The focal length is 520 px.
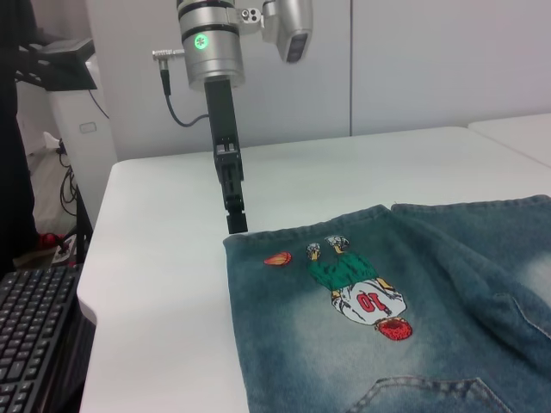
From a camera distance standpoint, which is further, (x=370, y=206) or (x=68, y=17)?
(x=68, y=17)

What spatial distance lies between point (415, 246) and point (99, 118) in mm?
1350

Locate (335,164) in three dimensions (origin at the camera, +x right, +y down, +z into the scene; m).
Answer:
(0.080, -0.064, 0.768)

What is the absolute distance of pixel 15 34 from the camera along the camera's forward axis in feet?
5.583

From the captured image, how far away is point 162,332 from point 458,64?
2.263 feet

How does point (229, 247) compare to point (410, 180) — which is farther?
point (410, 180)

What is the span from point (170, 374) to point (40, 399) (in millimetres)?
352

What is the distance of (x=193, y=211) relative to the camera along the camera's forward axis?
2.112ft

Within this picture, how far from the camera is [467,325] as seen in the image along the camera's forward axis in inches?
16.13

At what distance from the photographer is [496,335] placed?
1.306 ft

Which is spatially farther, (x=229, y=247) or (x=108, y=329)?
(x=229, y=247)

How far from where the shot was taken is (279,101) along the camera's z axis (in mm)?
850

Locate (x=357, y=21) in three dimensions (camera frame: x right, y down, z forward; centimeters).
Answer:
(11.9, -28.9, 81.5)

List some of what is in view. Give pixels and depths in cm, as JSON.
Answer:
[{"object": "black keyboard", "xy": [34, 336], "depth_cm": 72.9}]

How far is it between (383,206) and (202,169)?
0.994ft

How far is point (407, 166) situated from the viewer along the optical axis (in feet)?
2.437

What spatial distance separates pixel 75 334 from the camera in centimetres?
74.1

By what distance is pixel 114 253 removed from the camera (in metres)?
0.555
